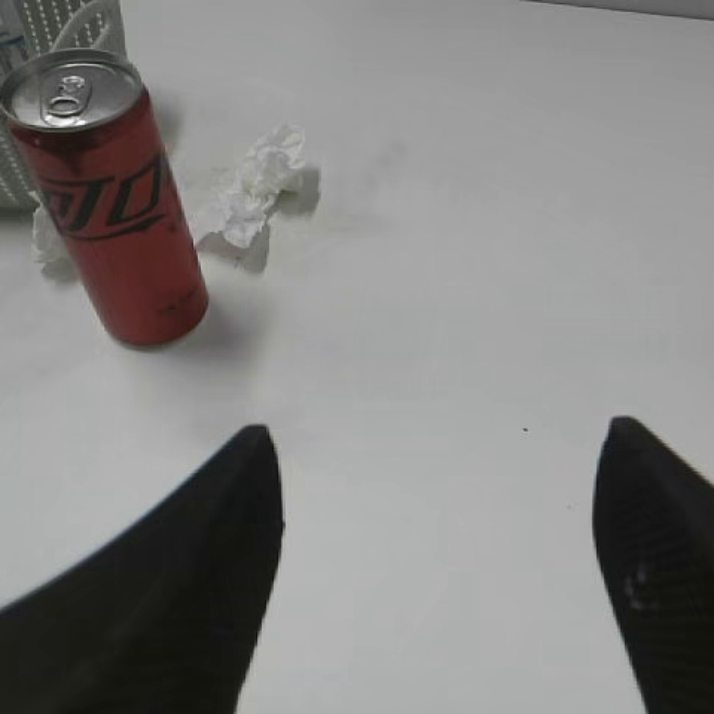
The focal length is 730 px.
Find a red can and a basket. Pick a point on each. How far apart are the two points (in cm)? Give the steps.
Red can: pixel (82, 125), depth ≈ 27.4 cm
Basket: pixel (85, 29), depth ≈ 45.9 cm
Gap in the image plane ≈ 14.4 cm
Depth gap = 45.9 - 27.4 = 18.5 cm
Distance = √(gap in the image plane² + depth gap²) = √(14.4² + 18.5²) = 23.4 cm
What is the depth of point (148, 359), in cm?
37.5
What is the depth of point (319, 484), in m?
0.339
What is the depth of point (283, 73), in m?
0.540
